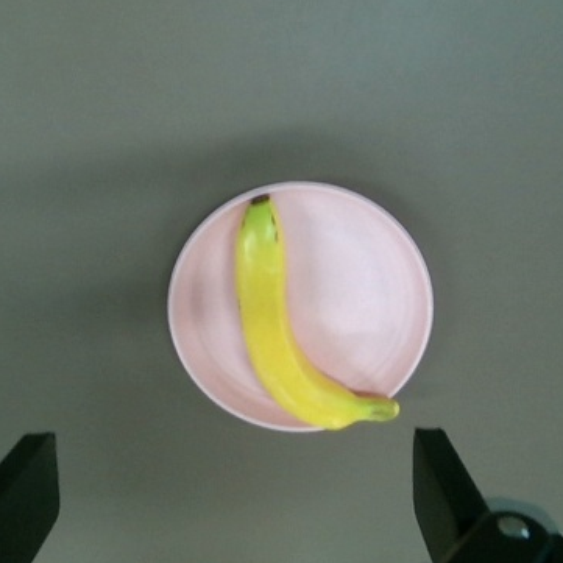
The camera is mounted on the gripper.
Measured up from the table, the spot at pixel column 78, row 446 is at zero centimetres.
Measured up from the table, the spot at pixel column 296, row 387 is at three centimetres.
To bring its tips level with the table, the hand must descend thirty centimetres.
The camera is forty-five centimetres above the table.
